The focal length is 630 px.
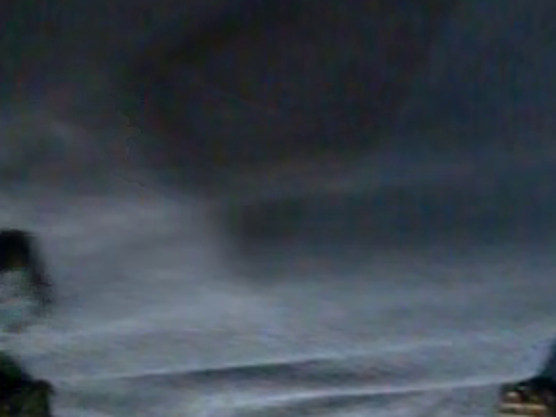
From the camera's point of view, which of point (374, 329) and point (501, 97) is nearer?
point (501, 97)

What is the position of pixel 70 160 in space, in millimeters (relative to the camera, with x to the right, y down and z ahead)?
(-22, -5, 67)

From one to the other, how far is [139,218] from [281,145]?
20mm

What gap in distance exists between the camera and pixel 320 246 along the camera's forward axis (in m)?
0.075

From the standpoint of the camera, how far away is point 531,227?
73 millimetres

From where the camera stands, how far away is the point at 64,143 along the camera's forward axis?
65 mm

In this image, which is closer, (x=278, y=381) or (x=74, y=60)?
(x=74, y=60)

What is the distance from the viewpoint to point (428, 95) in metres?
0.061

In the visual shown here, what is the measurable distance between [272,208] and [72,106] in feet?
0.080

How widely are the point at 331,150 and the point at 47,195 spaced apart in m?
0.032

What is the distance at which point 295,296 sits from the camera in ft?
0.269

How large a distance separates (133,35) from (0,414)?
0.057m

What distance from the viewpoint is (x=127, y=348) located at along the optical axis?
9.1 centimetres

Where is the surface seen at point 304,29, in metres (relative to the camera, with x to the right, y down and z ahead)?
(0.002, -0.016, 0.056)

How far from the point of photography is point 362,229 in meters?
0.073

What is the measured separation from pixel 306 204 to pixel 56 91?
0.096ft

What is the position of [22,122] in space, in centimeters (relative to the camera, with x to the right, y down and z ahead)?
(-2.6, -0.9, 6.3)

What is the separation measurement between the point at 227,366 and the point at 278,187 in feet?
0.120

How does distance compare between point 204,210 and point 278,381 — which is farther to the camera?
point 278,381

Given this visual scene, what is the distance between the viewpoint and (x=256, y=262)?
0.077m

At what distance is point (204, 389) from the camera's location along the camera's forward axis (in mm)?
98
